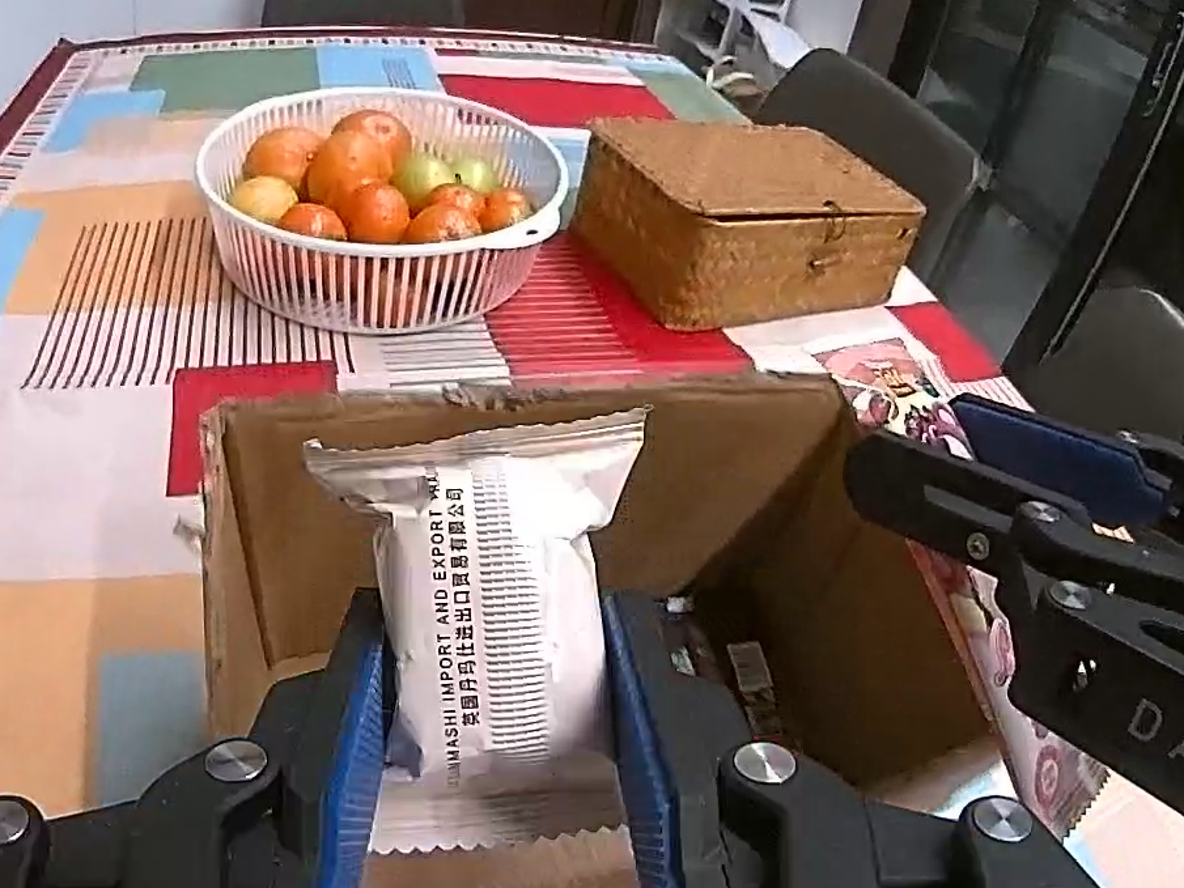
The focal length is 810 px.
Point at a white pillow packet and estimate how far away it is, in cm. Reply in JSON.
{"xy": [482, 538], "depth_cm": 10.5}
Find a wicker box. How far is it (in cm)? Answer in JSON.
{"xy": [729, 225], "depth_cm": 49.9}
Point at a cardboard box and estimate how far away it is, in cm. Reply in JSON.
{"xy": [737, 509], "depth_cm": 31.7}
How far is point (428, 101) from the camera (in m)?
0.64
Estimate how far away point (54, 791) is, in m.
0.26
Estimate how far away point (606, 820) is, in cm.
10.2
